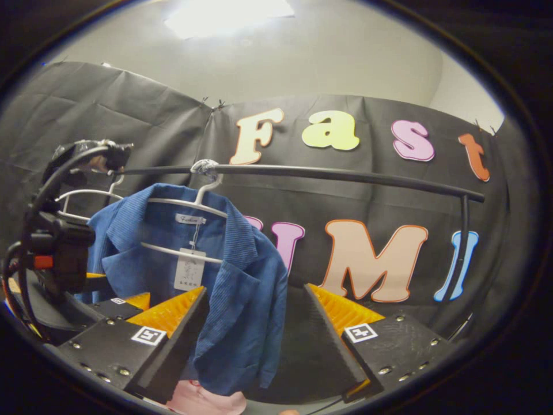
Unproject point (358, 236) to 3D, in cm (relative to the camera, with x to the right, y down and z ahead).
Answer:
(26.2, 10.0, 54.1)

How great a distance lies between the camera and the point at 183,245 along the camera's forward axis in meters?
0.282

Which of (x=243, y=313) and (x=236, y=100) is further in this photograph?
(x=236, y=100)

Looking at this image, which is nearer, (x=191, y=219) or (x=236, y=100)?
(x=191, y=219)

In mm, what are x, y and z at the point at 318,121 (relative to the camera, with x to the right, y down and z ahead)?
(213, -469, 793)

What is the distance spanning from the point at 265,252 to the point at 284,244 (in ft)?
0.894

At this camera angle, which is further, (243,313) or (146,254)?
(243,313)

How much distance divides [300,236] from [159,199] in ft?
1.571

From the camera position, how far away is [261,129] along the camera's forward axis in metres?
0.877

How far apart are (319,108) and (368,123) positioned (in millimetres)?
280

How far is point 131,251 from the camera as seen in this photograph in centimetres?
20.1

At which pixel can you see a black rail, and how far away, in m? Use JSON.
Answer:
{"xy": [333, 173], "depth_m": 0.263}

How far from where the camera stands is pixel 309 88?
935 mm

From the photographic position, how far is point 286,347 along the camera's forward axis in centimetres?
48.5

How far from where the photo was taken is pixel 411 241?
0.482 m

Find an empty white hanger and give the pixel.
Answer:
(81,196)

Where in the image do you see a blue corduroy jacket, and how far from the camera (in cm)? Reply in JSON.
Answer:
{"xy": [236, 300], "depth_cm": 29.4}

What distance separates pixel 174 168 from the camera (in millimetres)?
344

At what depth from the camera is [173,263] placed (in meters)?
0.259

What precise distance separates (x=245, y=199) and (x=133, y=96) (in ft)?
2.944
